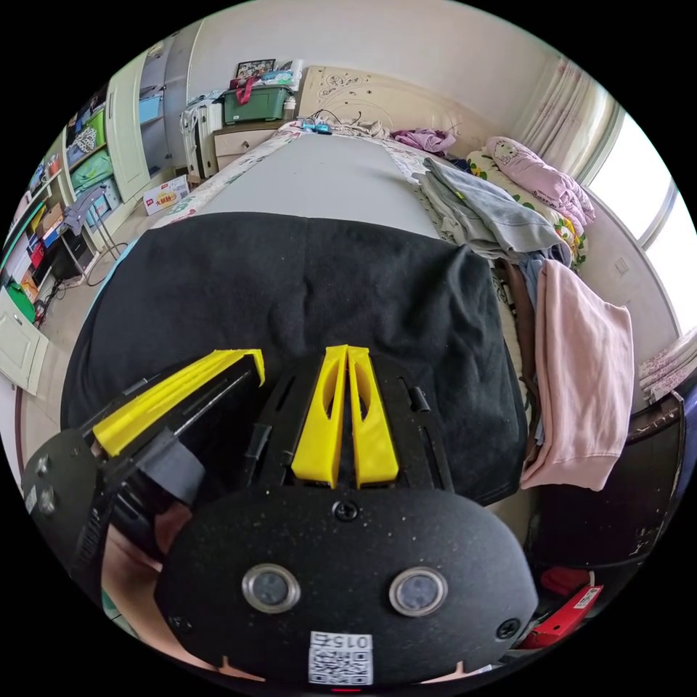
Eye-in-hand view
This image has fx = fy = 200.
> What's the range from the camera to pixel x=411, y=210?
43.6 cm
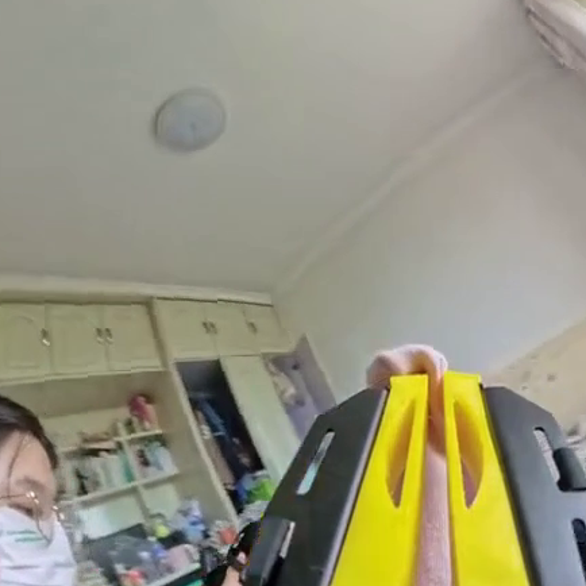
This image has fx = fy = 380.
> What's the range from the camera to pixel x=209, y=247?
378.7 cm
